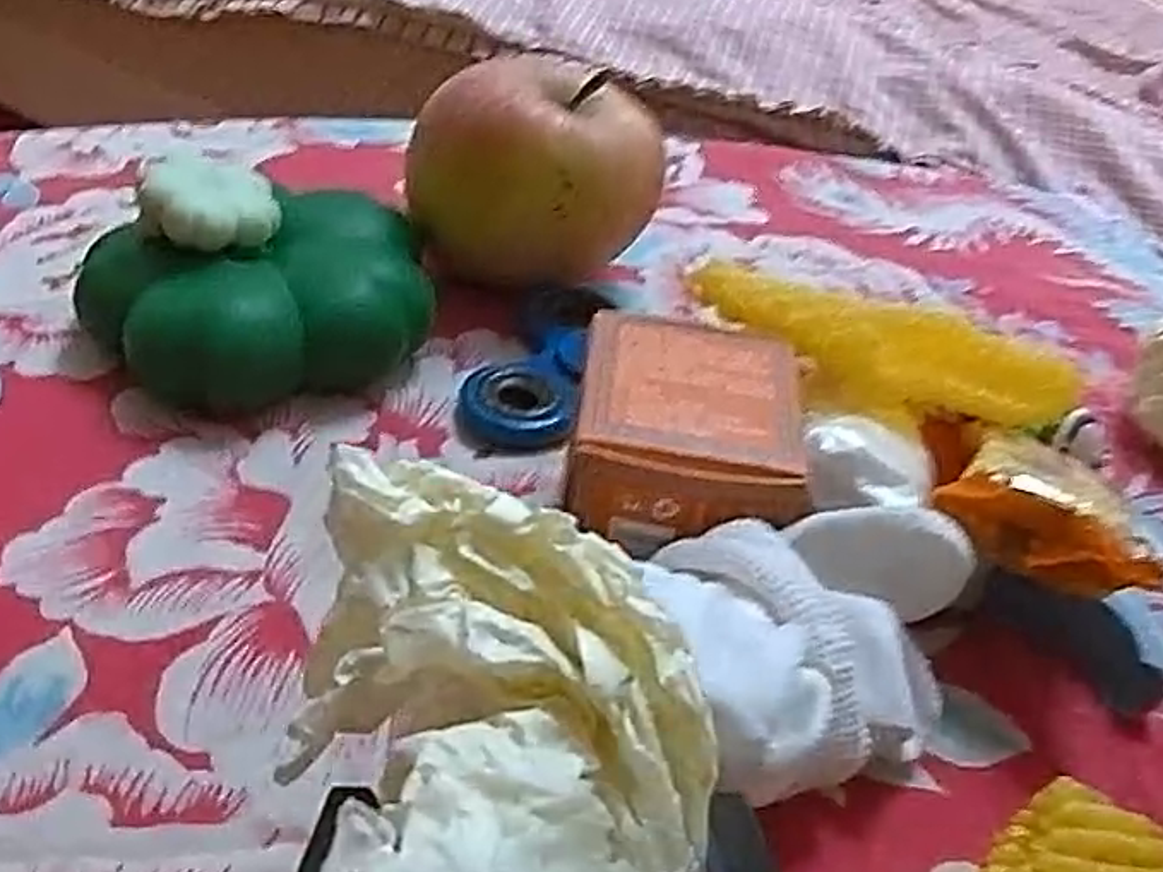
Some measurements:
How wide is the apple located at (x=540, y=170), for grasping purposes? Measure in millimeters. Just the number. 72
